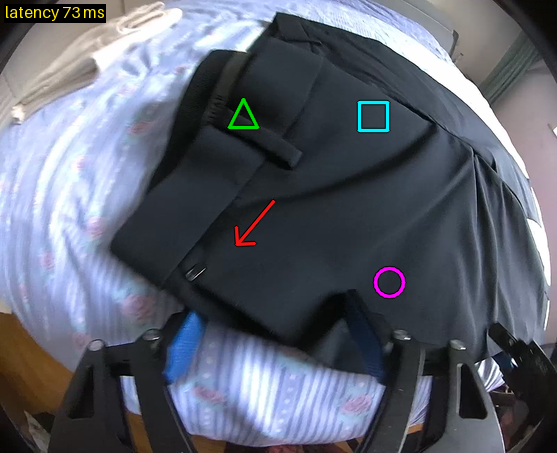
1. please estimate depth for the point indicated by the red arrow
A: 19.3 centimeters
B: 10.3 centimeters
B
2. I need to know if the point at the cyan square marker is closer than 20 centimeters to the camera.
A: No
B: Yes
B
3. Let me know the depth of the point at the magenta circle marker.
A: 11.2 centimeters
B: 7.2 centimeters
A
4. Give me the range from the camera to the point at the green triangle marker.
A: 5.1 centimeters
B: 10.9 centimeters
B
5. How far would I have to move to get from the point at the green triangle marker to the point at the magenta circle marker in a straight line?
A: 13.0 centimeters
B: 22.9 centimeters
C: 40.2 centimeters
A
